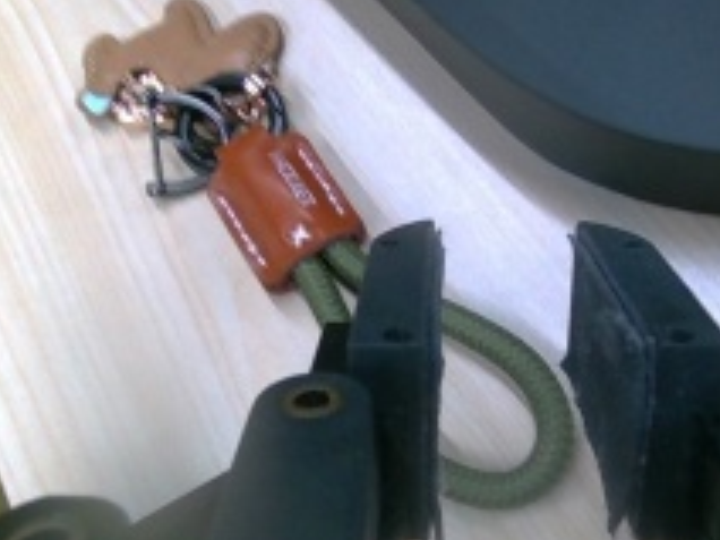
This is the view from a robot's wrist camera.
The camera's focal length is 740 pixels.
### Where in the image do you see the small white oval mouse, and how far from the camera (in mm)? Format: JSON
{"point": null, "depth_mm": null}

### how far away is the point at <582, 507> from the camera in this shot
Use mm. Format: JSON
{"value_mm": 134}

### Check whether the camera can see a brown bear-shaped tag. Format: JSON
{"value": true}

